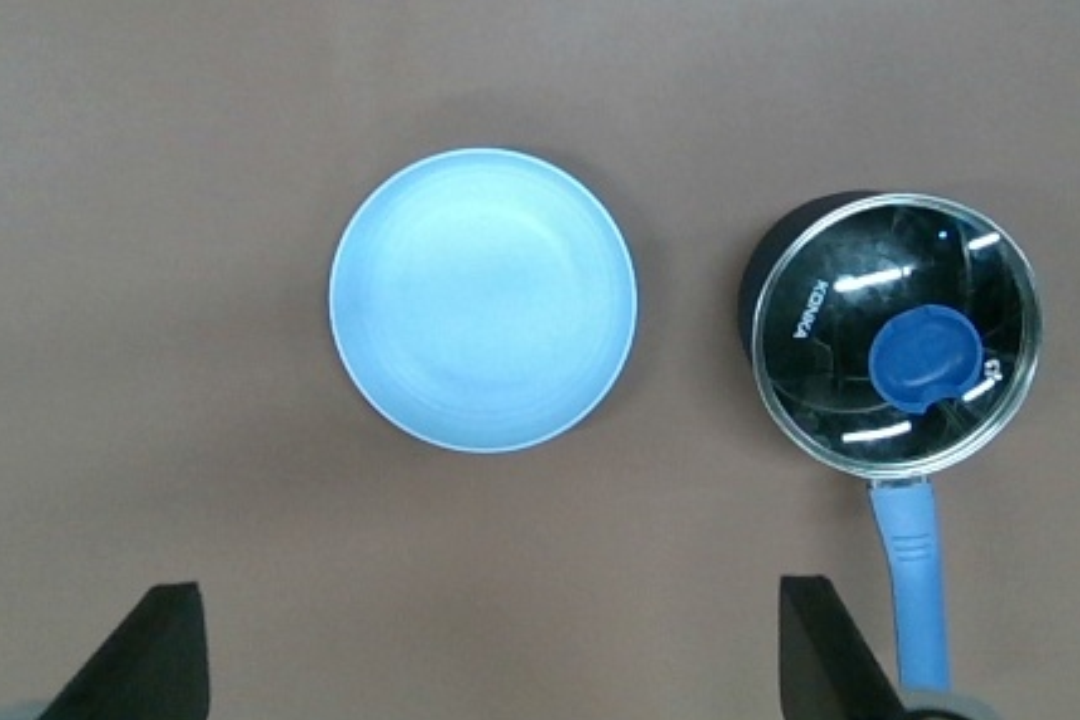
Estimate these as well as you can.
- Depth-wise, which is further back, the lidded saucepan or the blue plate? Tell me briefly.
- the blue plate
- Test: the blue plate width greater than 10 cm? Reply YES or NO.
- YES
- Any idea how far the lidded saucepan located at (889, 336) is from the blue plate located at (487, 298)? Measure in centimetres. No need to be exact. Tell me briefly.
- They're about 26 cm apart.
